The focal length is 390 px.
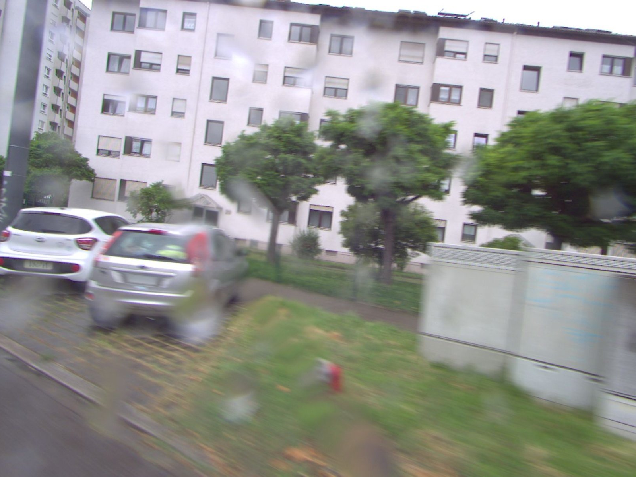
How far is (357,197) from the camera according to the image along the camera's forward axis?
1131 cm

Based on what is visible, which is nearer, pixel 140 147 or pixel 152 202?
pixel 152 202

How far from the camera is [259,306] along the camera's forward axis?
7.57 m

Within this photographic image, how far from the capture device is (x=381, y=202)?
9.39 m

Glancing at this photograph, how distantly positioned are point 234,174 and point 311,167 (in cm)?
256

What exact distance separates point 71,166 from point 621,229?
27869mm

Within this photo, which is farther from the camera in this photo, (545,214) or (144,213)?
(144,213)

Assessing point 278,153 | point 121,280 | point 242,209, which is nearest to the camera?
point 121,280

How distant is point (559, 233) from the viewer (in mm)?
8533

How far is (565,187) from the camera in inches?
358

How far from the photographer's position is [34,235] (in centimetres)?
708

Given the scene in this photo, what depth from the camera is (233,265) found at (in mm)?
6948

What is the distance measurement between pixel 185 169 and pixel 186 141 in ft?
5.62

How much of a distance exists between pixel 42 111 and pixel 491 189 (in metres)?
73.4

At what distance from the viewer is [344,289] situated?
10509mm

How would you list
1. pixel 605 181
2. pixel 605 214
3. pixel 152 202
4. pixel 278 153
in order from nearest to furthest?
pixel 605 181 → pixel 605 214 → pixel 278 153 → pixel 152 202

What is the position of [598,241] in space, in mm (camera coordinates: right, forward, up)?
(5896, 7960, -58)

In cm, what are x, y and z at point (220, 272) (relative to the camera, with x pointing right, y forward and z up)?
(-149, 612, -50)

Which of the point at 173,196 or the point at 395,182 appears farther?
the point at 173,196

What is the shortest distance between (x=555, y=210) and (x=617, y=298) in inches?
219

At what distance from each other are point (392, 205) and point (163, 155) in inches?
831

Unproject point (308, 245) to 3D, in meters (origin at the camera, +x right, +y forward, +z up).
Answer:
(-0.58, 23.42, -0.38)

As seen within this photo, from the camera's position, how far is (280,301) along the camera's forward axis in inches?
319
